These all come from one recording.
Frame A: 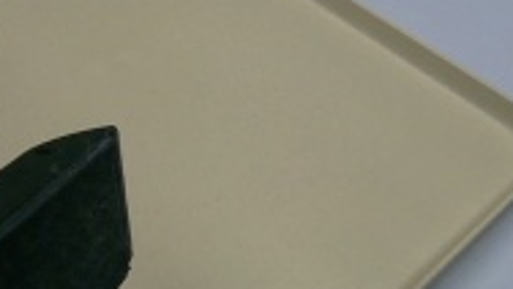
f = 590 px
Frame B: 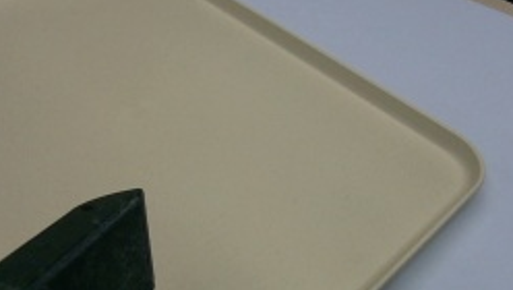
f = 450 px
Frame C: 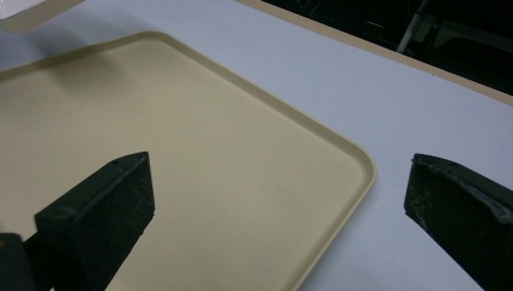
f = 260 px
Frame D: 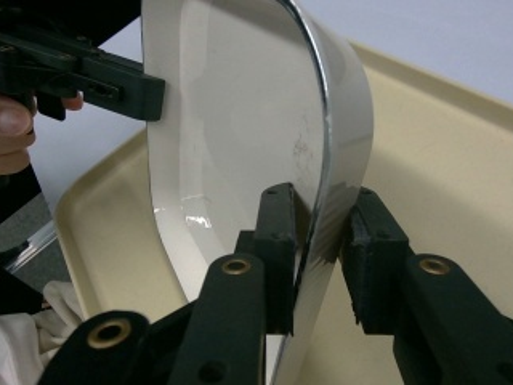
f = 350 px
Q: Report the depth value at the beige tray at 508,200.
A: roughly 16.7 cm
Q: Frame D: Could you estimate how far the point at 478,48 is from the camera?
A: roughly 23.1 cm
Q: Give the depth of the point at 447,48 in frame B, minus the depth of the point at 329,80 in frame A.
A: 7.3 cm
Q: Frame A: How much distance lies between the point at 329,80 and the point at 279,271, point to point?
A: roughly 11.7 cm
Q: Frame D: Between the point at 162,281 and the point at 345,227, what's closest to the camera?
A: the point at 345,227
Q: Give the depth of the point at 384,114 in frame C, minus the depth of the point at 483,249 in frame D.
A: 15.7 cm
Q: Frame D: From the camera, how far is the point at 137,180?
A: roughly 28.4 cm
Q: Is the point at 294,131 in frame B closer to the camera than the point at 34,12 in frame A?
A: yes
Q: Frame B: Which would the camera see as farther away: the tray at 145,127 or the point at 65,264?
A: the tray at 145,127
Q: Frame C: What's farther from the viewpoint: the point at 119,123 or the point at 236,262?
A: the point at 119,123
